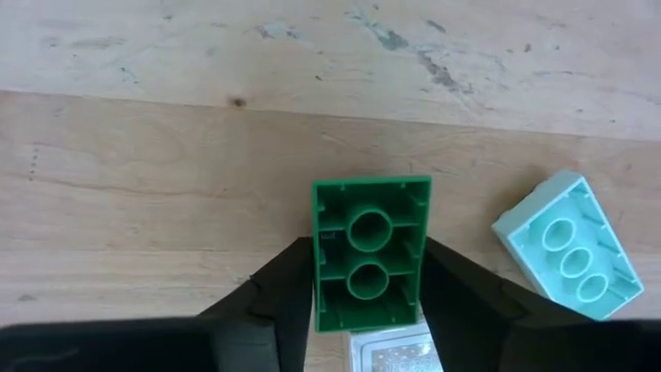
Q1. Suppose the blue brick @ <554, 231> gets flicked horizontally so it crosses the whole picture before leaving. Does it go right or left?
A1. Left.

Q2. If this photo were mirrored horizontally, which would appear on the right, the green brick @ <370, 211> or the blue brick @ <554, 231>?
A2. The green brick.

